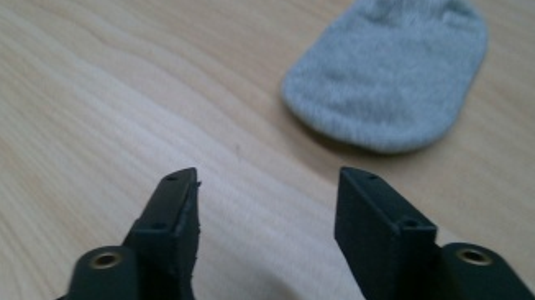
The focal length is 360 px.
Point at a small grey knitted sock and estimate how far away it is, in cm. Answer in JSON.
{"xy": [376, 87], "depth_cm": 17.6}
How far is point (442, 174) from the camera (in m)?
0.161
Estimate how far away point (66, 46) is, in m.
0.185
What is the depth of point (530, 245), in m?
0.145
